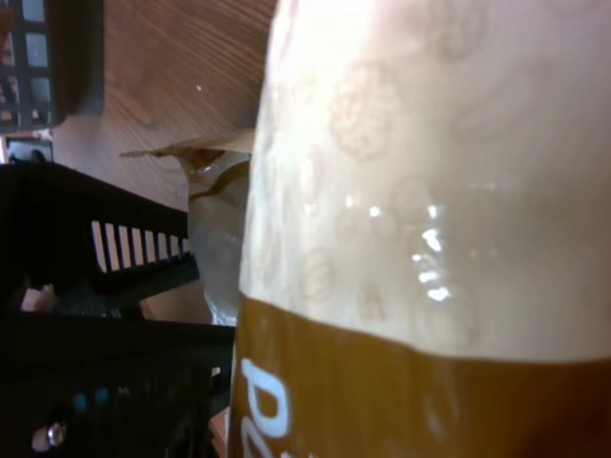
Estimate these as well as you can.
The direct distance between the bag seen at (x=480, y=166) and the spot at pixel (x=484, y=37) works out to 0.03 meters.
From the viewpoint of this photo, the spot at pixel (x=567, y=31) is 0.08 meters away.
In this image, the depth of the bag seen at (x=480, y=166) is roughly 0.08 meters.
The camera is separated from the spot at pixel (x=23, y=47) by 0.35 meters.
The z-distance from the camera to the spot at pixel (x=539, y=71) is 0.08 meters.
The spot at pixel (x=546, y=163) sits 0.08 meters from the camera.
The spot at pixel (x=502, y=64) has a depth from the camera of 0.08 meters.
